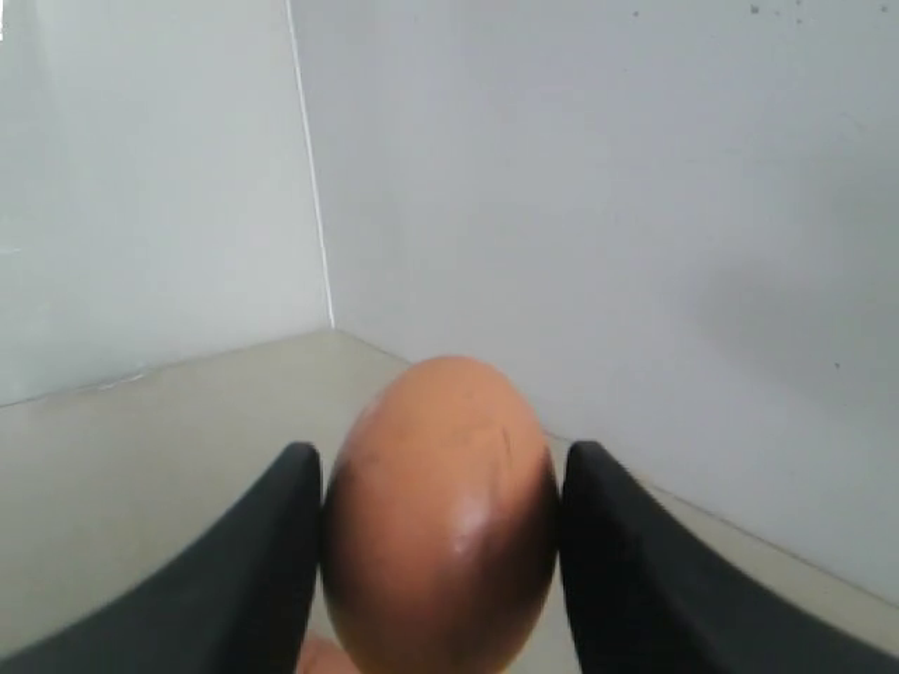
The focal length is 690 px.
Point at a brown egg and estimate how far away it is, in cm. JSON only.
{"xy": [438, 553], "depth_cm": 10.1}
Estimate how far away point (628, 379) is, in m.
0.480
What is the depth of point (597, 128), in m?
0.443
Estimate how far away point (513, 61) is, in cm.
49.3
